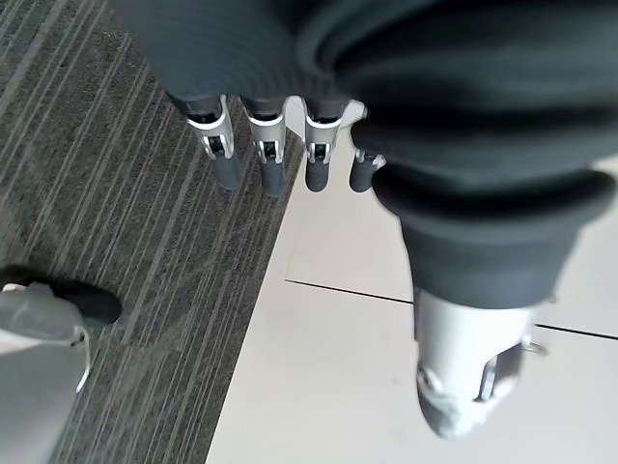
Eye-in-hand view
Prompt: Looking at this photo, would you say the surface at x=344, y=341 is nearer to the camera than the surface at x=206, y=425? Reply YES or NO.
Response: YES.

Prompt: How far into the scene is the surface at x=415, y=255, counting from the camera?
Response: Looking through the camera, the surface at x=415, y=255 is about 6.0 cm away.

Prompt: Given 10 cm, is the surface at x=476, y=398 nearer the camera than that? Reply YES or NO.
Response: YES.

